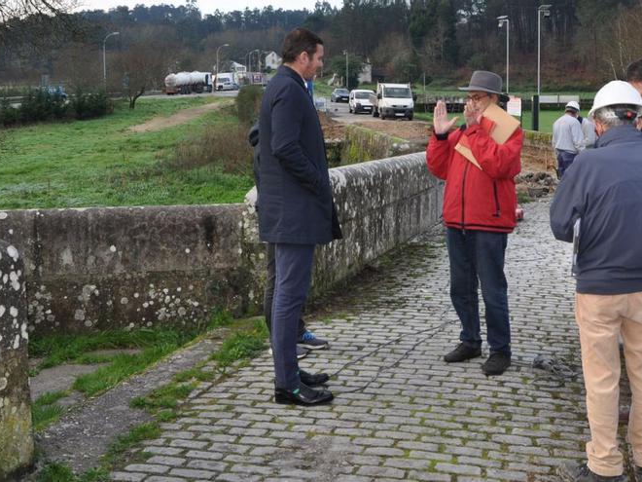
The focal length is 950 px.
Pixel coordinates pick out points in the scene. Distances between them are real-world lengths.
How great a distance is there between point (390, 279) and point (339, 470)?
5.22m

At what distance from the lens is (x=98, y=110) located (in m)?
58.3

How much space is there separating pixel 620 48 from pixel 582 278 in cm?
5215

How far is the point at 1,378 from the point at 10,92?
5180 centimetres

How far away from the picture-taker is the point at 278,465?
4404mm

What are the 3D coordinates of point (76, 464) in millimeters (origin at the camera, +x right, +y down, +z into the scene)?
(-1122, 1027, 4387)

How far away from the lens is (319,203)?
5.46 metres

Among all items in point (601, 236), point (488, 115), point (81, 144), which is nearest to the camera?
point (601, 236)

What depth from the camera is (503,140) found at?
5916 millimetres

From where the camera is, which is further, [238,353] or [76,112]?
[76,112]

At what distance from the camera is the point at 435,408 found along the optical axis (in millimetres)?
5273

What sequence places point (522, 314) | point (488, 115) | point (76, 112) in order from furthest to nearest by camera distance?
point (76, 112), point (522, 314), point (488, 115)

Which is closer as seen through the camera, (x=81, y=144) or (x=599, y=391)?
(x=599, y=391)

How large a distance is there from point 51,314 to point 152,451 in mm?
3186

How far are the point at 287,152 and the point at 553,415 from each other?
207 centimetres

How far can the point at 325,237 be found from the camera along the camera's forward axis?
5464mm

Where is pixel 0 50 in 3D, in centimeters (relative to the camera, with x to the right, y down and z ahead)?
(-724, -431, 2167)

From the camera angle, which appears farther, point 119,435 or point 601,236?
point 119,435

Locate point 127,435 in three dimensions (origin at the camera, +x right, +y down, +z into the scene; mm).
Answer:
(-970, 978, 4796)

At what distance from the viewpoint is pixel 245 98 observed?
1816 inches

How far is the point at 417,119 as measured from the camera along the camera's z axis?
189 ft

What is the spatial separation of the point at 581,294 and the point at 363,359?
2.43 meters

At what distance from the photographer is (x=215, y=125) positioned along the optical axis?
40658 millimetres
